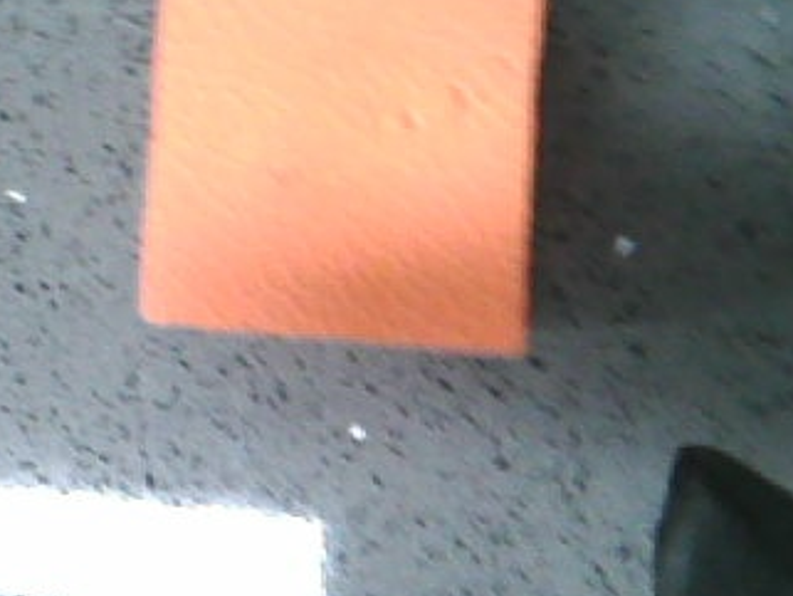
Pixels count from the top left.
> The orange cube relative to the end effector axis, up/down, as seen from the wrist camera (cm)? Use a full sentence.
In end-effector coordinates, the vertical delta from the gripper's pointing axis to the orange cube is 1.5 cm up.
> The orange cube, left or right of the fingertips, and how much (cm)? Use a full sentence.
The lateral offset of the orange cube from the gripper fingertips is 1.3 cm to the right.
> What's the camera depth reading for the orange cube (cm)? Use a full sentence.
The depth of the orange cube is 19.1 cm.
